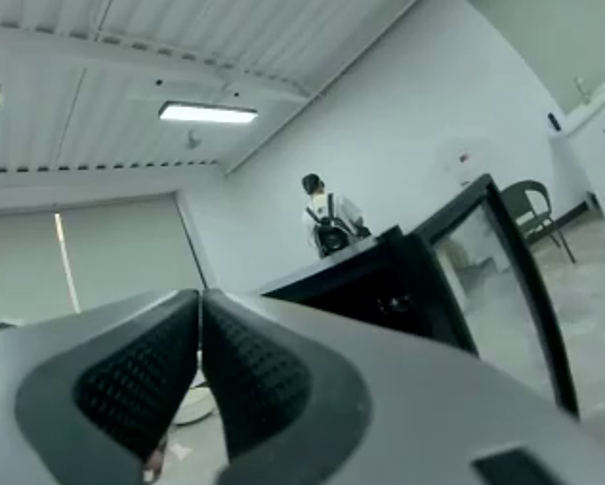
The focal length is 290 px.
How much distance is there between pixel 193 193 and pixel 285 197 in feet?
4.14

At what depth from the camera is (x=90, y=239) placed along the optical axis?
8.949 feet

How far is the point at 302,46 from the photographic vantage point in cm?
247.5

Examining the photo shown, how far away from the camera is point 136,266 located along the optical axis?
3102 millimetres

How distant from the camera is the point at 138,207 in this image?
3309 millimetres

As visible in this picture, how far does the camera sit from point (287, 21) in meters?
2.03

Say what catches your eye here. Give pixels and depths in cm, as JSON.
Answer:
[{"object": "fridge", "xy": [378, 285], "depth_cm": 47.4}]

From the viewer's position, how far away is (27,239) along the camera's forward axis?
2160 millimetres

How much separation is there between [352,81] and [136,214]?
3102mm

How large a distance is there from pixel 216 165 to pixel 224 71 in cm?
222.2

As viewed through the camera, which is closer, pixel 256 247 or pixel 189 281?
pixel 189 281

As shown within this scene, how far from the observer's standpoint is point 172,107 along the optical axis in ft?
6.07

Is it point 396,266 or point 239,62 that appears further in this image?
point 239,62

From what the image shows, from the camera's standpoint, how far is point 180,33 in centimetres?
155.3

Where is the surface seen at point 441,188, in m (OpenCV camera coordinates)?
(1.376, -0.462, 2.884)

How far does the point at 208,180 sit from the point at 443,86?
126.15 inches

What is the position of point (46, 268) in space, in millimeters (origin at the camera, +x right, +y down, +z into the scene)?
(-2527, 458, 2283)

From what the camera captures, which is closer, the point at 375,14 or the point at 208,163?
the point at 375,14
